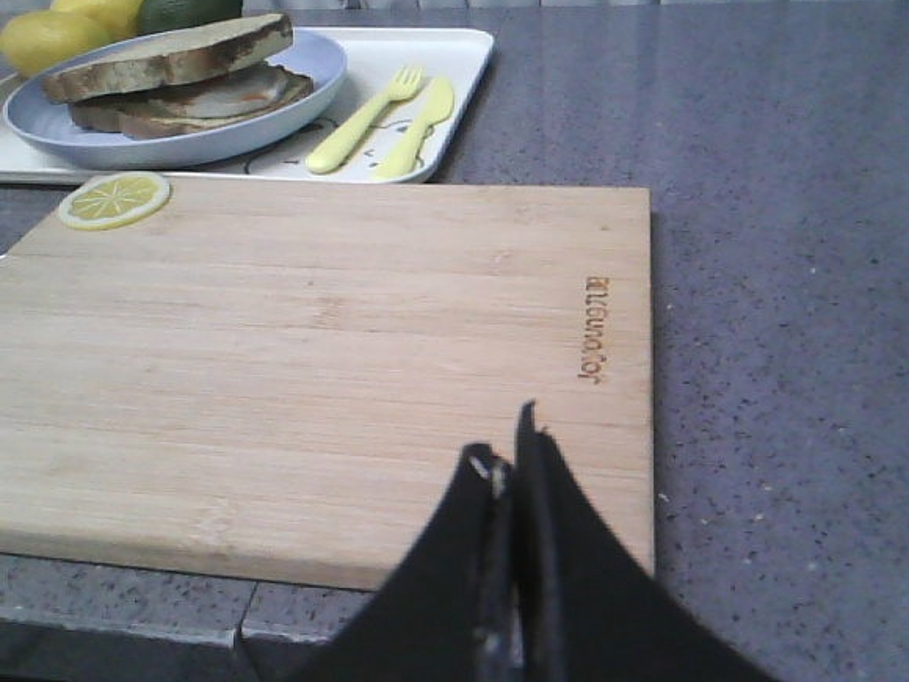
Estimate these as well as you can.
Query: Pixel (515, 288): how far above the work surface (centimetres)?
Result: It's 1.7 centimetres up.
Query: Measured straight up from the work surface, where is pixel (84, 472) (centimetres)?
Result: Its height is 1.6 centimetres.
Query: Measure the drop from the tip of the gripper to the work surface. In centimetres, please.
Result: I'd estimate 13.1 centimetres.
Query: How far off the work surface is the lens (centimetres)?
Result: It's 22.6 centimetres up.
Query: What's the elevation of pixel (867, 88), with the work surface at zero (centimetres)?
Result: Its height is 0.0 centimetres.
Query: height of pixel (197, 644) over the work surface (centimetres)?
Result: It's 0.0 centimetres up.
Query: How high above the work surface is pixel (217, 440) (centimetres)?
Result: It's 1.6 centimetres up.
